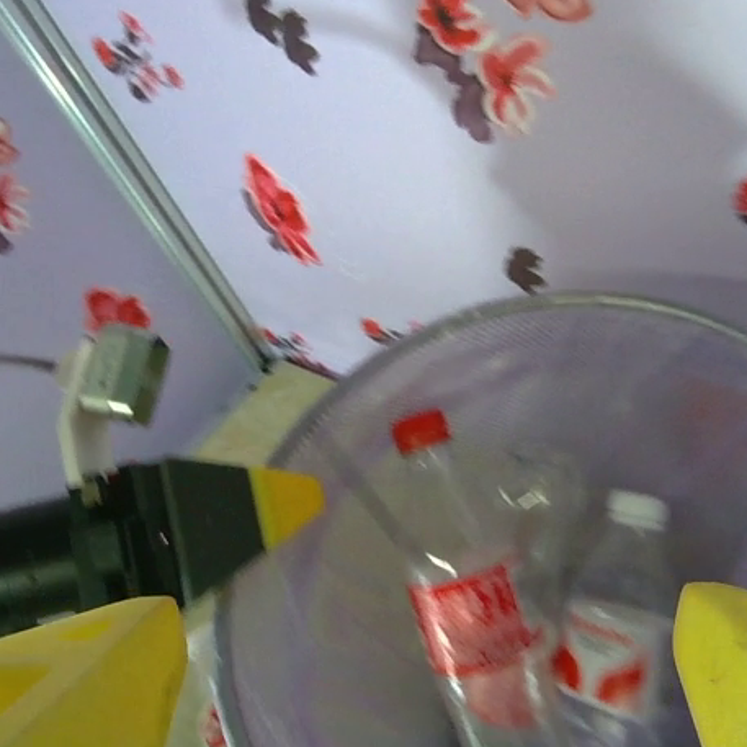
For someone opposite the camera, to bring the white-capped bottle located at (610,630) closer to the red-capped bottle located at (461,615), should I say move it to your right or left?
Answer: right
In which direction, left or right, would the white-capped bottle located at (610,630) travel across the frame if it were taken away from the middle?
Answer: right
